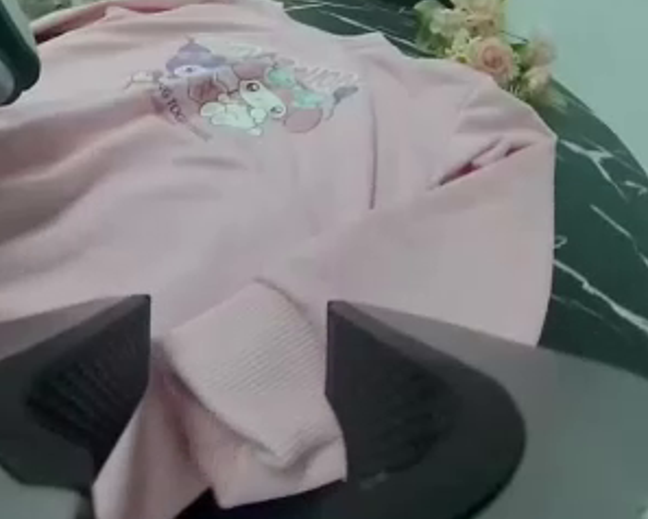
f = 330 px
Is point (378,62) more remote from the camera than the ribbed pink cuff @ (256,389)? True or false?
True

How much more depth does point (36,11) have than point (361,1)?
102.7 centimetres

What depth would a depth sensor at the camera report for point (286,136)?
22.1 centimetres

